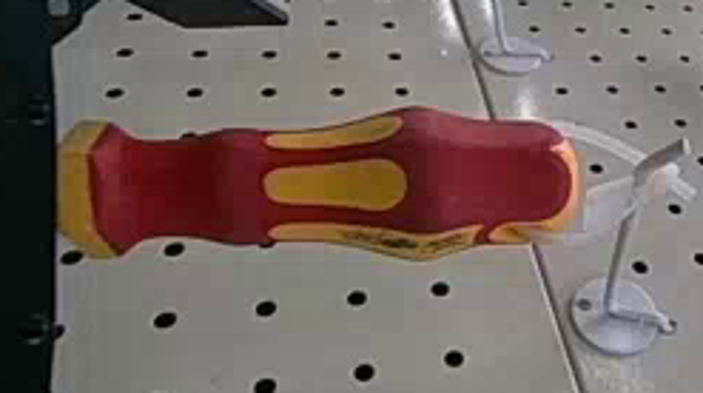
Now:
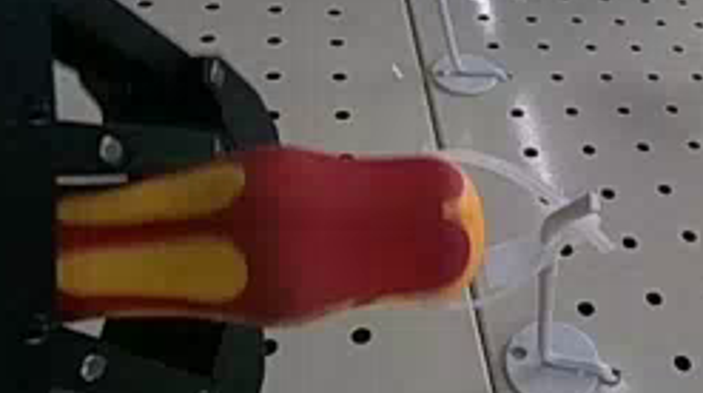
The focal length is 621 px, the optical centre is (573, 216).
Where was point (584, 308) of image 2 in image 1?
[639, 267]
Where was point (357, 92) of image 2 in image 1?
[412, 70]
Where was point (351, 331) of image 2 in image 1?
[431, 285]
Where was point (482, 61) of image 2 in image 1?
[526, 43]
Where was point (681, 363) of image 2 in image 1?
out of view
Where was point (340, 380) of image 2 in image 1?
[423, 328]
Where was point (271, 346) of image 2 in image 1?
[359, 298]
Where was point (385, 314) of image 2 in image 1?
[459, 270]
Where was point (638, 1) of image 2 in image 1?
out of view
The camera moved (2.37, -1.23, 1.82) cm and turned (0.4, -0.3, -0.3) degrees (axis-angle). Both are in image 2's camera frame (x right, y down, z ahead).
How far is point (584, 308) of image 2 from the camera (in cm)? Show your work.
Same point in image 1: (639, 267)
Lens distortion: small
Without the rotation = (639, 267) rotated by (-0.4, 0.3, 0.3) degrees = (642, 272)
Disparity in x = 642 - 584 = 58 px
Pixels from centre = 642 - 573 = 69 px
Depth = (focal length · move right - pixels from centre · move ahead) / disparity = (621 · 2.37 - 69 · 1.82) / 58 = (1471.77 - 125.58) / 58 = 1346.19 / 58 = 23.2 cm
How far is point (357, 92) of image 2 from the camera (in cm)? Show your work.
Same point in image 1: (412, 70)
Lens distortion: small
Without the rotation = (412, 70) rotated by (-0.4, 0.3, 0.3) degrees = (416, 74)
Disparity in x = 416 - 357 = 59 px
Pixels from centre = 416 - 573 = -157 px
Depth = (focal length · move right - pixels from centre · move ahead) / disparity = (621 · 2.37 - (-157) · 1.82) / 59 = (1471.77 - (-285.74)) / 59 = 1757.51 / 59 = 29.8 cm
